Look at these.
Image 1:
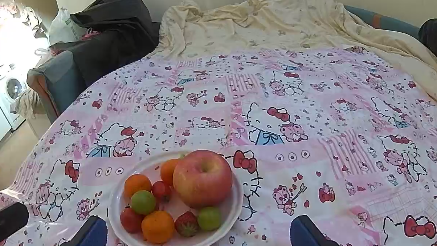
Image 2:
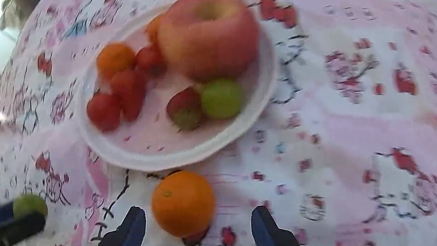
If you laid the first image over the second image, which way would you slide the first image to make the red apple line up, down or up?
up
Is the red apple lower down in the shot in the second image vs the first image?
no
